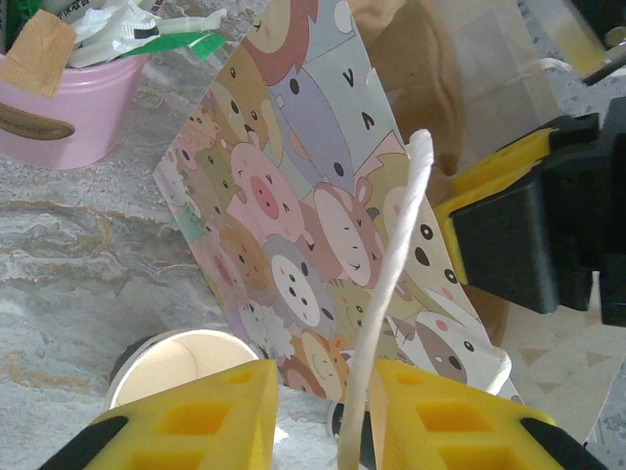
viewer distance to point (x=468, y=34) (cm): 19
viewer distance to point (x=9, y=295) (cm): 27
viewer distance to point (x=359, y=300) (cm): 19
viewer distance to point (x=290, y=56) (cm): 14
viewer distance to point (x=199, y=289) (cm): 34
